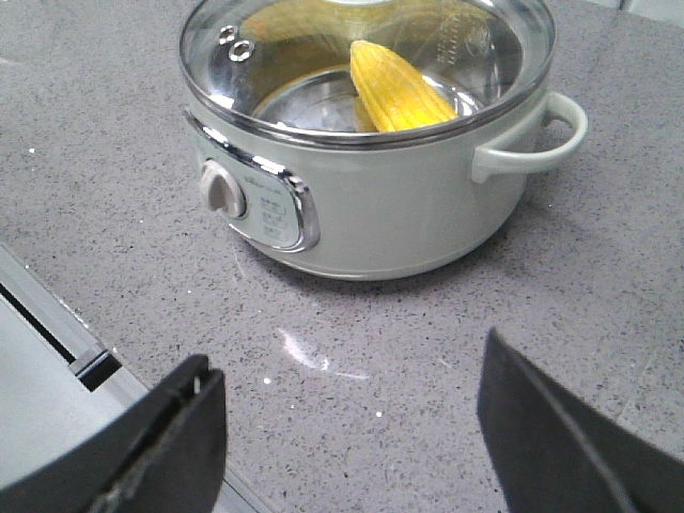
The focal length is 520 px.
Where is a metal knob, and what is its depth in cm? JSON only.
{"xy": [221, 191], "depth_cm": 32.5}
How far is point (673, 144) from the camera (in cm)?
45.9
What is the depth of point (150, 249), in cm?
41.2
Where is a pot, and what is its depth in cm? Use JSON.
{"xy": [338, 198], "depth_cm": 29.3}
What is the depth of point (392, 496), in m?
0.288
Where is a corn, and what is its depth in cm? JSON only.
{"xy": [400, 102], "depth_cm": 36.4}
